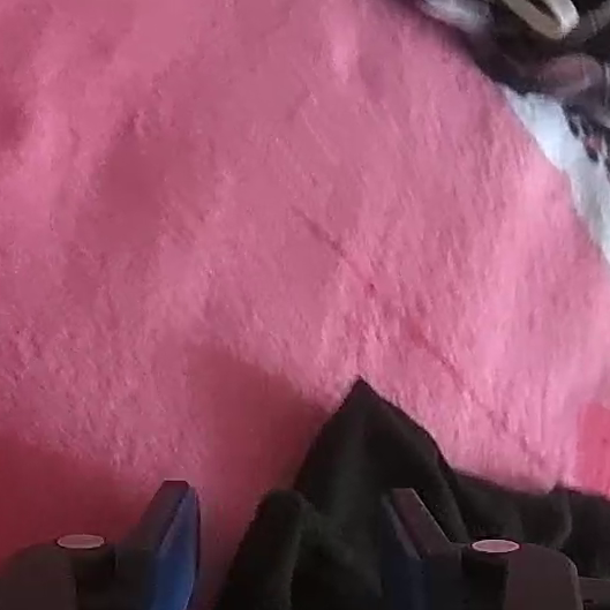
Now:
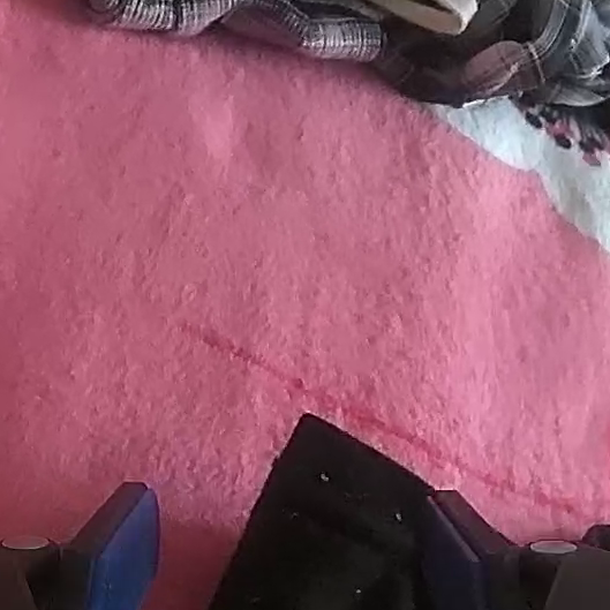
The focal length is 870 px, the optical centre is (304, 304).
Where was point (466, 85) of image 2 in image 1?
[538, 80]
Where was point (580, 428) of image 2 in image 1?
[561, 399]
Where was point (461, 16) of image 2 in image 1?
[562, 23]
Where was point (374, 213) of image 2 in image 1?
[446, 164]
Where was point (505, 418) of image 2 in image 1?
[511, 370]
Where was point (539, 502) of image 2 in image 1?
[521, 448]
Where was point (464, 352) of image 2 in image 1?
[492, 304]
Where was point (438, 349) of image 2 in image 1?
[474, 295]
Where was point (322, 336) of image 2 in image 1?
[394, 252]
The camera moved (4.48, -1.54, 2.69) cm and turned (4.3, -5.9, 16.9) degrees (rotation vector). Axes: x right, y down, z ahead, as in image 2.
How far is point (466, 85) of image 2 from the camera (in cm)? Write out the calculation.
Same point in image 1: (538, 80)
Lens distortion: too large to triangulate
Estimated depth ≈ 31.3 cm
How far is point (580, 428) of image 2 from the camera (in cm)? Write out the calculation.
Same point in image 1: (561, 399)
Lens distortion: too large to triangulate
Estimated depth ≈ 25.9 cm
